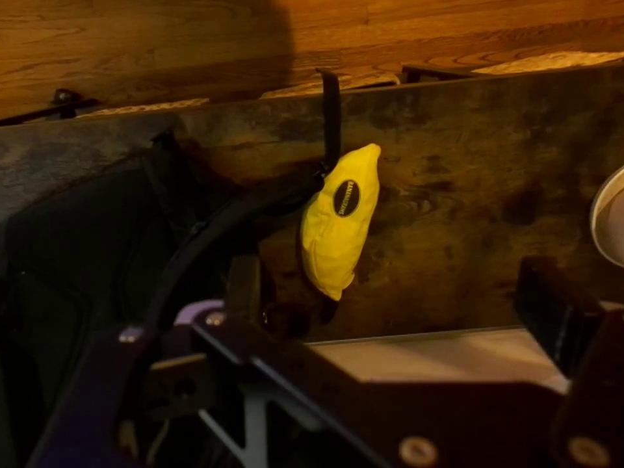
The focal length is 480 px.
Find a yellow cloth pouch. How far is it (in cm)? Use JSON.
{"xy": [340, 210], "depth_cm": 58.6}
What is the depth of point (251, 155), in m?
0.608
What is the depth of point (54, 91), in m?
1.342
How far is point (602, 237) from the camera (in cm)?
63.1
